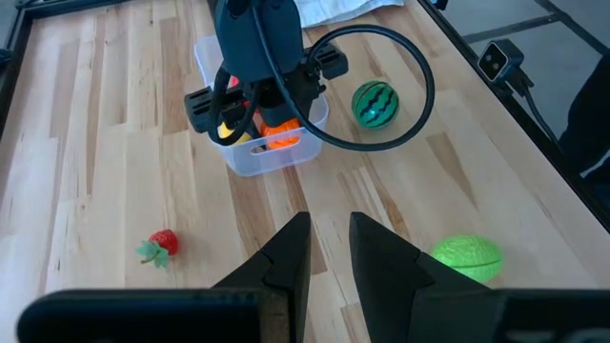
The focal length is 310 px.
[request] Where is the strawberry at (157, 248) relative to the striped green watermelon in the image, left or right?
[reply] Left.
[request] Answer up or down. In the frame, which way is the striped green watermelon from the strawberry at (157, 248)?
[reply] Up.
